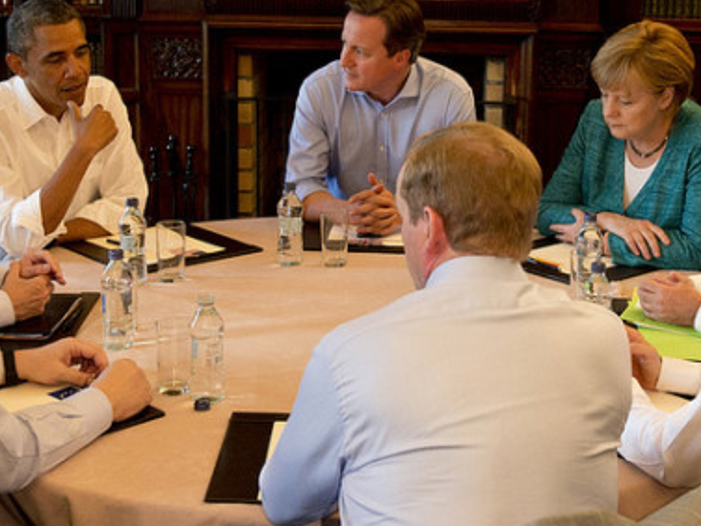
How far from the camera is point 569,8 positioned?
4.78 m

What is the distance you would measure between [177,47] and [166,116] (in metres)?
0.31

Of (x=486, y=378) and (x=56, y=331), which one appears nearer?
(x=486, y=378)

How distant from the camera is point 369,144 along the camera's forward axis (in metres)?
3.48

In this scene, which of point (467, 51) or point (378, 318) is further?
point (467, 51)

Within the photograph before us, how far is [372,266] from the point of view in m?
2.66

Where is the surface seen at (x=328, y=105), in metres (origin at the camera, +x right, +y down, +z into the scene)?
(-0.07, -0.50, 3.40)

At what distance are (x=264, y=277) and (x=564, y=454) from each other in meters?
1.40

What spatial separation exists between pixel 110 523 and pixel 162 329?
0.59 metres

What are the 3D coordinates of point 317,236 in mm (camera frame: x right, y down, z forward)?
(-91, -71, 2956)

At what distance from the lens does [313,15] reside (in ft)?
15.5

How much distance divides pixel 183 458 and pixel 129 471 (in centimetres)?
8

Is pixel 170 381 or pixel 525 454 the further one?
pixel 170 381

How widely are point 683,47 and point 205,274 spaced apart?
134cm

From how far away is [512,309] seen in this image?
4.17ft

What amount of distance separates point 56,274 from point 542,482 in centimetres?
141

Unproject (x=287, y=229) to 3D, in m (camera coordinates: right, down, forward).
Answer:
(-0.16, -0.08, 2.67)

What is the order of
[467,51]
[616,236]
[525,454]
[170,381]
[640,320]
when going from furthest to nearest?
1. [467,51]
2. [616,236]
3. [640,320]
4. [170,381]
5. [525,454]

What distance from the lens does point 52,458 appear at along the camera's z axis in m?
1.56

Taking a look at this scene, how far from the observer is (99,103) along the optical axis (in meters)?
3.15

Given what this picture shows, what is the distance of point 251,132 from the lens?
16.5 feet

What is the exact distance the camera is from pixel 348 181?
3.53 m

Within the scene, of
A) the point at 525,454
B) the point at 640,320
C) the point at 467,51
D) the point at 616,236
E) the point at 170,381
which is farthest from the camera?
the point at 467,51
